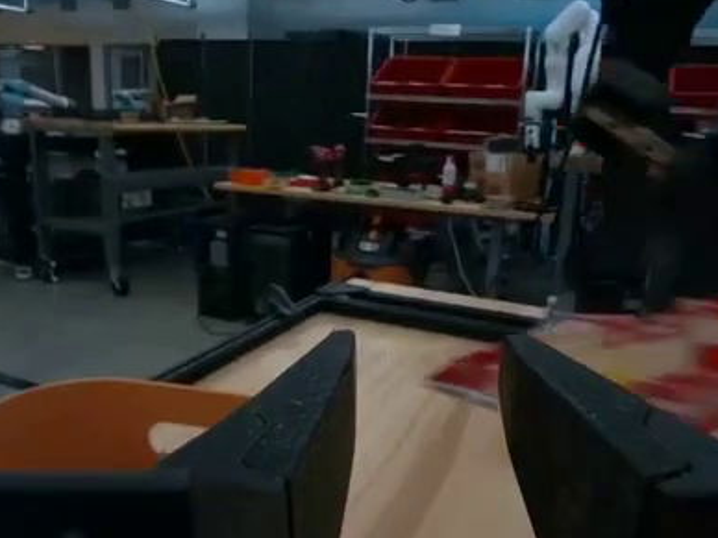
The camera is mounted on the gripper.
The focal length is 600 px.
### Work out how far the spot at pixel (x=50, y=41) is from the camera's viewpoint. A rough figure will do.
roughly 5.2 metres

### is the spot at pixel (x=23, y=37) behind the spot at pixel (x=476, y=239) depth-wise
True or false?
true

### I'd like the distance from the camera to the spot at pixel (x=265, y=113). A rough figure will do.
roughly 4.6 metres

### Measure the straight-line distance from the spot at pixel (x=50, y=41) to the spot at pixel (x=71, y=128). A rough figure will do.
roughly 2.2 metres

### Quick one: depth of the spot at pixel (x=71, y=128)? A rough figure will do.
roughly 3.6 metres

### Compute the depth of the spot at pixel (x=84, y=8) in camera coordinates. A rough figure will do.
roughly 5.4 metres

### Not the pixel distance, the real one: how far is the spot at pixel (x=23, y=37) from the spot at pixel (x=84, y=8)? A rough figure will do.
roughly 0.6 metres

